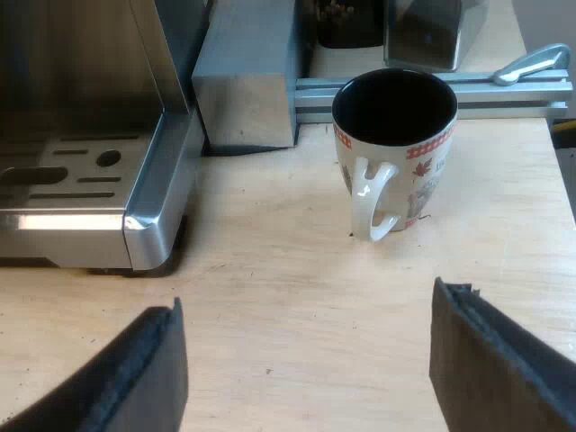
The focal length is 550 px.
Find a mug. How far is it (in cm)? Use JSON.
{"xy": [396, 153], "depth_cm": 34.2}
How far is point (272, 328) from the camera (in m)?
0.381
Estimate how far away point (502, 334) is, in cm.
9.2
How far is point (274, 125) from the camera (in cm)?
48.1
